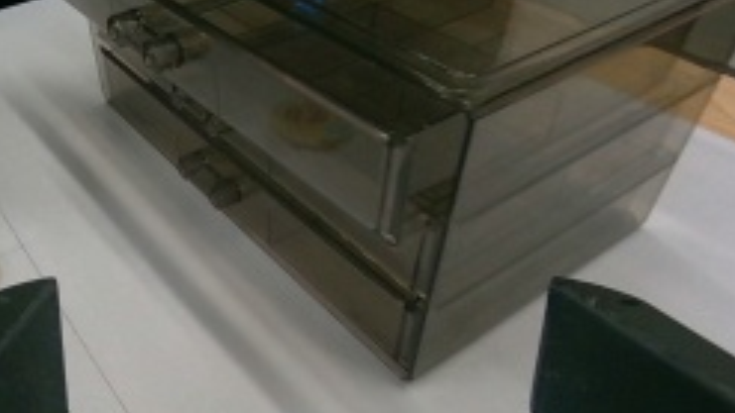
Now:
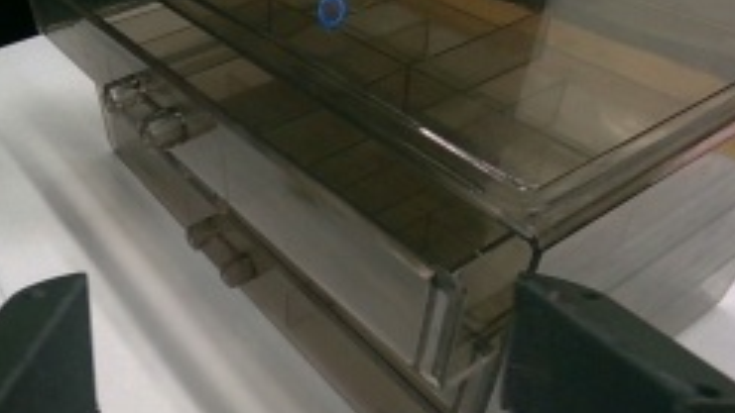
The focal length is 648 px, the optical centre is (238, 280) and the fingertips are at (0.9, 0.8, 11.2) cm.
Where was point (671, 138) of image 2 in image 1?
[583, 45]
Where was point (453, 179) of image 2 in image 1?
[411, 74]
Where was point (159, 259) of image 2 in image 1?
[150, 192]
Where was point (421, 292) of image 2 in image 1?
[380, 158]
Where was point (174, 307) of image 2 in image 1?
[165, 230]
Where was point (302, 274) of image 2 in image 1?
[284, 192]
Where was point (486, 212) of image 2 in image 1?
[435, 94]
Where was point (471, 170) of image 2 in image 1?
[426, 66]
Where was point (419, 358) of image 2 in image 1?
[379, 220]
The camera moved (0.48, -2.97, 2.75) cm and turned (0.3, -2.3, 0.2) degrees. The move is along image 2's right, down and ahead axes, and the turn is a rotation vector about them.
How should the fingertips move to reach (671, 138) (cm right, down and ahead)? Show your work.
Same point in image 1: (583, 45)
Lens distortion: small
Without the rotation = (583, 45) rotated by (-0.3, 2.3, -0.2) degrees = (616, 42)
Shift in y = 42 − 138 = -96 px
Pixels from centre = 42 − 280 = -238 px
Depth = (focal length × move down − pixels from centre × move ahead) / shift = (648 × (-2.97) − (-238) × 2.75) / (-96) = (-1924.56 − (-654.5)) / (-96) = -1270.06 / (-96) = 13.2 cm
Right of the camera = (x − centre x) × depth / focal length = (671 − 238) × 13.2 / 648 = 8.8 cm
Down from the camera = (y − centre y) × depth / focal length = (138 − 280) × 13.2 / 648 = -2.9 cm
From the fingertips = (right, down, depth) − fingertips = (8.8, -2.9, 13.2) − (0.9, 0.8, 11.2) = (7.9, -3.7, 2.0) cm
Is that point where the fingertips would close? no
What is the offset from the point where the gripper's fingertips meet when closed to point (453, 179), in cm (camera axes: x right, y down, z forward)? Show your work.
Same point in image 1: (411, 74)
Lens distortion: small
Without the rotation = (411, 74) rotated by (-0.3, 2.3, -0.2) degrees = (438, 75)
Shift in y = 75 − 179 = -104 px
Pixels from centre = 75 − 280 = -205 px
Depth = (focal length × move down − pixels from centre × move ahead) / shift = (648 × (-2.97) − (-205) × 2.75) / (-104) = (-1924.56 − (-563.75)) / (-104) = -1360.81 / (-104) = 13.1 cm
Right of the camera = (x − centre x) × depth / focal length = (453 − 238) × 13.1 / 648 = 4.3 cm
Down from the camera = (y − centre y) × depth / focal length = (179 − 280) × 13.1 / 648 = -2.0 cm
From the fingertips = (right, down, depth) − fingertips = (4.3, -2.0, 13.1) − (0.9, 0.8, 11.2) = (3.4, -2.8, 1.9) cm
Is that point where the fingertips would close? no
